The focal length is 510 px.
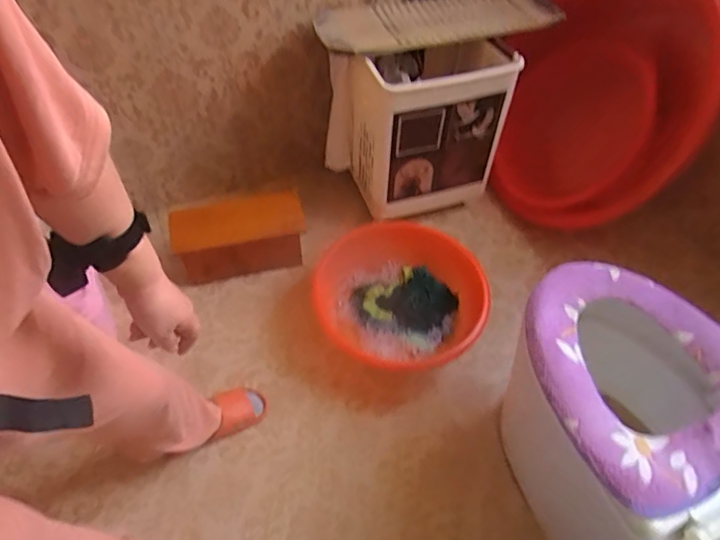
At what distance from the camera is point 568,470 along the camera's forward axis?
104.8cm

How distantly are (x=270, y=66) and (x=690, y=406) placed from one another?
1263 mm

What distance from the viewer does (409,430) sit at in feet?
3.873

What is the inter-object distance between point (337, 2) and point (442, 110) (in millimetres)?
406

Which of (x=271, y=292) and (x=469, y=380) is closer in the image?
(x=469, y=380)

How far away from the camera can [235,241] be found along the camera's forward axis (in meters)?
1.280

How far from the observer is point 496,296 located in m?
1.400

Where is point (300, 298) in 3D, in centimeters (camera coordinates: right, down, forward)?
(-16.1, 7.7, 137.6)

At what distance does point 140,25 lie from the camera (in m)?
1.194

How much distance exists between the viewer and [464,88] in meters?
1.275

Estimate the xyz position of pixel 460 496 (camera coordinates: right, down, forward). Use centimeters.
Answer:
(21.8, 49.2, 109.5)

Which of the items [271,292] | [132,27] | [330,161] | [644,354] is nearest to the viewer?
[644,354]

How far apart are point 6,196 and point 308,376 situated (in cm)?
99.7

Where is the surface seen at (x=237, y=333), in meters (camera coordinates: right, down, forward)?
(-0.322, 0.166, 1.324)

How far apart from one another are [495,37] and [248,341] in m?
1.009

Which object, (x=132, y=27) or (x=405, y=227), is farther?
(x=405, y=227)

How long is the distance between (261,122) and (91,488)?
3.482ft

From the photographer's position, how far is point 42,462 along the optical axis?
1.084m

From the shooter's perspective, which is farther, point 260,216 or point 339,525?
point 260,216

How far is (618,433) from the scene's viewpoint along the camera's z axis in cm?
75.3

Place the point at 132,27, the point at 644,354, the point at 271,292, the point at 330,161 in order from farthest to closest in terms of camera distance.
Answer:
the point at 330,161
the point at 271,292
the point at 132,27
the point at 644,354

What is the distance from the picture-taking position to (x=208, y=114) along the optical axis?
143.3 centimetres

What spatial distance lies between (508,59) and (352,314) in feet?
2.537
